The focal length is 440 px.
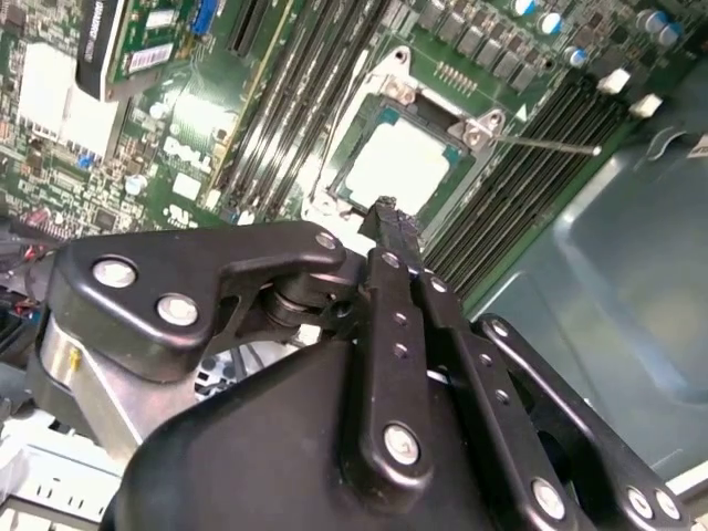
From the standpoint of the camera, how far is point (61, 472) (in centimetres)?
25.3

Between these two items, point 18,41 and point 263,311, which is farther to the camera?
point 18,41

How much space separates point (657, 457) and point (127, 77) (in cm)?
22.9

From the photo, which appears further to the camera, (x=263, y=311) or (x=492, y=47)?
(x=492, y=47)

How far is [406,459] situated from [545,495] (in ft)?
0.077

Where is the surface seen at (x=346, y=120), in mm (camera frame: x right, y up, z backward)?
(-3, 72, -219)

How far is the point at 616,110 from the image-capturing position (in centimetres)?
20.3

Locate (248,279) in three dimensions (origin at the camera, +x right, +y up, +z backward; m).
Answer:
(-0.022, -0.003, -0.093)

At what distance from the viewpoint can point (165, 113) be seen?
0.729 feet

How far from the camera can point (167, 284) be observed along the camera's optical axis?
2.88 inches

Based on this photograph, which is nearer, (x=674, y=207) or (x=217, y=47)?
(x=674, y=207)

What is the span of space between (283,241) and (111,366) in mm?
47

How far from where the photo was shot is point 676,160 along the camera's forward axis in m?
0.190

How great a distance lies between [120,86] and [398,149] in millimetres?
124

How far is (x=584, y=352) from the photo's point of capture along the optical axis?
18.6cm

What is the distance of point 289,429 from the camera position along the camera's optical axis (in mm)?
64

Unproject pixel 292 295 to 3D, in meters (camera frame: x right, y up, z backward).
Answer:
(-0.015, -0.008, -0.108)

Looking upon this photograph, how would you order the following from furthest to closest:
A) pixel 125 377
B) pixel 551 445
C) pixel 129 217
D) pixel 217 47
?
pixel 129 217, pixel 217 47, pixel 551 445, pixel 125 377

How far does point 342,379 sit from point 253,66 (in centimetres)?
17.9

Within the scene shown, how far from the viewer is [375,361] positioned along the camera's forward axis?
0.076 meters

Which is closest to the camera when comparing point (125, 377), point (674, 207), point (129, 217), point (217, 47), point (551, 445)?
point (125, 377)

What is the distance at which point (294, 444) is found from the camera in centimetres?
6.2
